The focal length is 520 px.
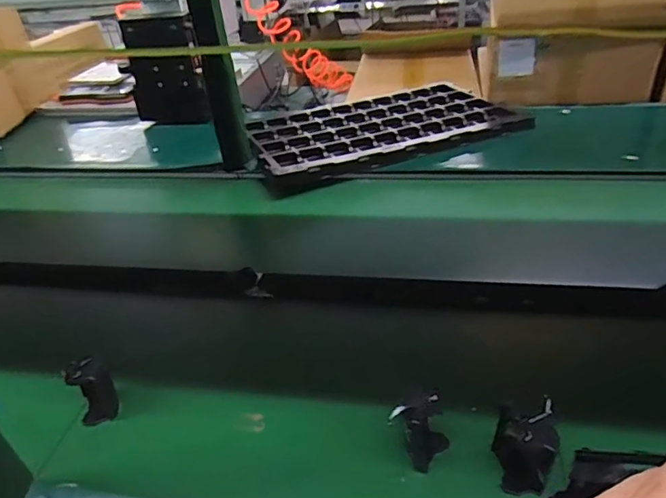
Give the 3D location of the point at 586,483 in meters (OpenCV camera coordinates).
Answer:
(0.134, 0.124, 0.275)

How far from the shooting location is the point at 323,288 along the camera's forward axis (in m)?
0.743

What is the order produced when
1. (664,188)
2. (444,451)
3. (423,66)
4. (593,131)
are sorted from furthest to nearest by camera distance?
(423,66) → (593,131) → (664,188) → (444,451)

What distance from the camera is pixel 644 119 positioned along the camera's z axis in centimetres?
122.7

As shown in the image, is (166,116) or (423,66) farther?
(423,66)

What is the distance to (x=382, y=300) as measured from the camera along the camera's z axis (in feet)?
2.301

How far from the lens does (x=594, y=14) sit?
3.782ft

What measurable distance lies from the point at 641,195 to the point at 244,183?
2.550 ft

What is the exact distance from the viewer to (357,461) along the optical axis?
503mm

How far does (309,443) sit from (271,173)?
0.543m

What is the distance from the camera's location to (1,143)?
1299mm

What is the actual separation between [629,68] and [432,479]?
3.960 feet

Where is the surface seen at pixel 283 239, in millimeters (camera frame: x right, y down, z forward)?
(-100, -20, 1052)

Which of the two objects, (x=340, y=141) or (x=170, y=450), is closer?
(x=170, y=450)

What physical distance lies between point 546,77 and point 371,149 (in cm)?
53.7

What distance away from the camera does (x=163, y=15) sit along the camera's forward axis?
1.166 m

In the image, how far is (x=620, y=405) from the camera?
508 millimetres

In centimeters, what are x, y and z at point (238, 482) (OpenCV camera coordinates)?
(-9.0, 22.3, 49.5)

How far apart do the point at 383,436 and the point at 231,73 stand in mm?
674

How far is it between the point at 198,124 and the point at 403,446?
1.024 meters

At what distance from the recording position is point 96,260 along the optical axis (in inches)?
49.67

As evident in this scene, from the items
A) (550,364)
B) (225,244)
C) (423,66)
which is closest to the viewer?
(550,364)

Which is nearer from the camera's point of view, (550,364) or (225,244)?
(550,364)
